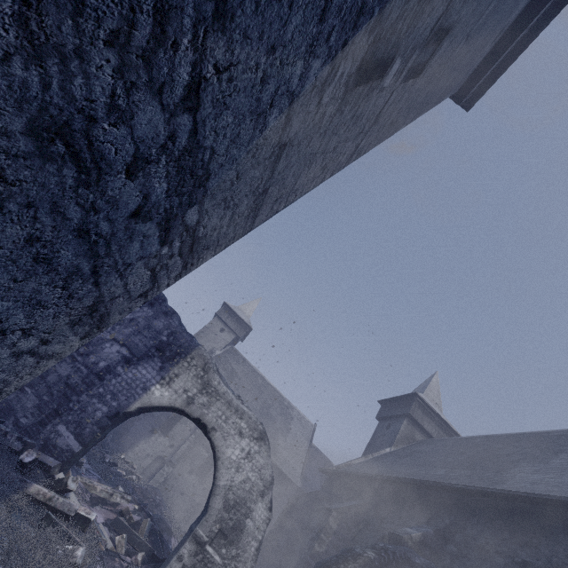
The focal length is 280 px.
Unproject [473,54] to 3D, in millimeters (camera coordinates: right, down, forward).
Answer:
(4279, -5181, 6414)

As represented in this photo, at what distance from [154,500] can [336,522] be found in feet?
26.4

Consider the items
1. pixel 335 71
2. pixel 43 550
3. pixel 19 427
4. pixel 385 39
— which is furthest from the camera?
pixel 19 427

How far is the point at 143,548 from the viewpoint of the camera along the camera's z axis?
7.23 meters

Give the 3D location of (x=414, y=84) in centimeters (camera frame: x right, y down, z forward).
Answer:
(200, -307, 437)

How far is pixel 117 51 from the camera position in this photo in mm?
1000

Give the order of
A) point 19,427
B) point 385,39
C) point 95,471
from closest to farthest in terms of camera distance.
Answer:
point 385,39, point 19,427, point 95,471

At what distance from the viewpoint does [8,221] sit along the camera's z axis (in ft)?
3.73

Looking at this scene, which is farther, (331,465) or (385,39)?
(331,465)

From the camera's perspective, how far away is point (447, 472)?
11.2 meters

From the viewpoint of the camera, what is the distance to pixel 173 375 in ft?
24.0

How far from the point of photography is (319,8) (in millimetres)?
1617

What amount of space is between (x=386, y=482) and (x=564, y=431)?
26.4 feet

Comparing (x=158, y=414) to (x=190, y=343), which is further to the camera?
(x=158, y=414)

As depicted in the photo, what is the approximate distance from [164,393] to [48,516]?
282 centimetres

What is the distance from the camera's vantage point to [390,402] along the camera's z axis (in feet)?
74.5

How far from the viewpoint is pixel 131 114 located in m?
1.21

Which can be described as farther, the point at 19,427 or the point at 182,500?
the point at 182,500

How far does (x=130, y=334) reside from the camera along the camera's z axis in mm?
7551

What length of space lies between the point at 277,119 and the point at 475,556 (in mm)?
11466

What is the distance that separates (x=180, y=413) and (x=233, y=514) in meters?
2.54

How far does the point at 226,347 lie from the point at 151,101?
30827mm

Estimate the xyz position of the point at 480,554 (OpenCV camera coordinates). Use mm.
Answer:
(5264, 7237, 7605)
